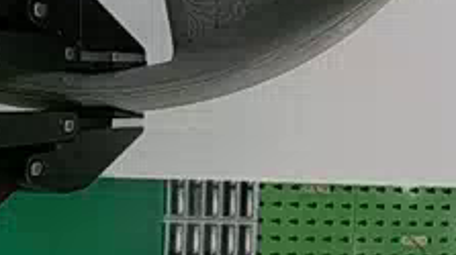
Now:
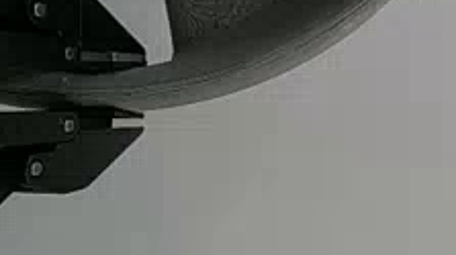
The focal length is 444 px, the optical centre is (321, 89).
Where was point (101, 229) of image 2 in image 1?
hidden
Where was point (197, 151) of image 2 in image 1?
hidden
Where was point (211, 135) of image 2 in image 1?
hidden
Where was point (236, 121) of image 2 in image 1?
hidden
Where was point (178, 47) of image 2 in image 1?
on the gripper
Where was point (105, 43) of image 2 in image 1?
on the gripper
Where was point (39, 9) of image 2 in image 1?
on the gripper
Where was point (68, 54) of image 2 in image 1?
on the gripper
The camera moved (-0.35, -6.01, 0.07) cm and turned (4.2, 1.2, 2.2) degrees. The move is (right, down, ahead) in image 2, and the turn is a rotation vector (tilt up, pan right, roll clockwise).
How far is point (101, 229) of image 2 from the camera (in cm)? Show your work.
In image 1: hidden, so can't triangulate
Depth ≈ 34.9 cm
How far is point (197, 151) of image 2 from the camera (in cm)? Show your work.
In image 1: hidden, so can't triangulate
Depth ≈ 36.1 cm
